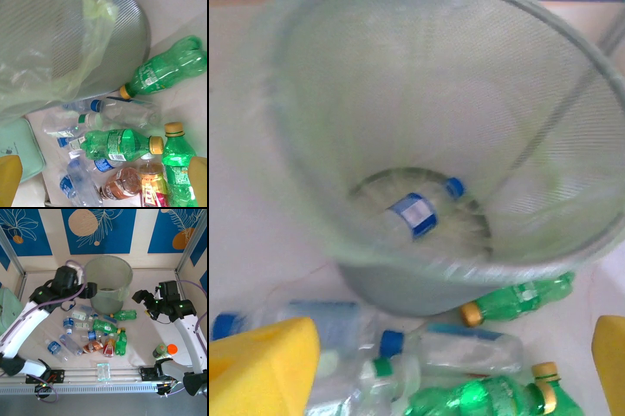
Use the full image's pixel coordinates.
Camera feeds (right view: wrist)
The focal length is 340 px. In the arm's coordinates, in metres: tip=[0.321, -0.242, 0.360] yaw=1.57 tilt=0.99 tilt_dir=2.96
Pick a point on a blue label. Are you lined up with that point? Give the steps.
Blue label: at (418, 213)
Spot straight below the gripper: (378, 380)
Offset right in the image ≈ 0.033 m
Offset up in the image ≈ 0.189 m
Image right, in the arm's axes = (cos(yaw), sin(yaw)) = (cos(1.57), sin(1.57)) = (0.001, 1.000)
Image up, in the arm's axes = (-sin(yaw), cos(yaw)) = (-1.000, 0.001)
Move = offset right * image right + offset up * image up = 0.033 * (0.001, 1.000) + 0.189 * (-1.000, 0.001) = (-0.189, 0.033) m
Goal = tip + move = (0.321, -0.242) + (-0.189, 0.033) = (0.132, -0.209) m
Distance to move = sqrt((-0.189)^2 + 0.033^2) = 0.192 m
Lined up (within 0.02 m)? 0.192 >= 0.02, so no
